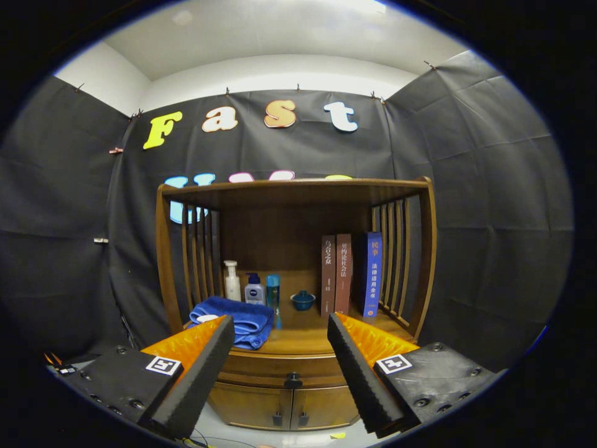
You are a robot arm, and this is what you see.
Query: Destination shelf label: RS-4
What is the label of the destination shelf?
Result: The destination shelf label is RS-4.
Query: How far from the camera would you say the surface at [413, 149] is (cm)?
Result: About 109.0 cm.
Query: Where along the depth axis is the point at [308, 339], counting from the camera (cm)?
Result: About 39.5 cm.
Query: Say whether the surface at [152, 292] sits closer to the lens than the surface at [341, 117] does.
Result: Yes.
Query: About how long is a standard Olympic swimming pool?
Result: An Olympic swimming pool is 50 meters long.
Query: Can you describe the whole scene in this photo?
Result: A wooden shelf unit with slatted sides stands against walls covered in black cloth, with colorful letters fixed above it. On the shelf are a folded blue cloth, some bottles, a small blue lidded pot and a few upright books. Two black gripper jaws with orange parts reach in from the bottom of the view.
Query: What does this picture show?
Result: It shows a fisheye view from a gripper facing a wooden shelf that holds toiletry bottles, a blue cloth, a small pot and books.
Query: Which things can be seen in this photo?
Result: A wooden shelf unit, books, bottles, a small blue pot, a folded blue cloth, colorful letters, black cloth and gripper jaws.
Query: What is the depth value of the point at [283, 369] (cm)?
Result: About 31.1 cm.
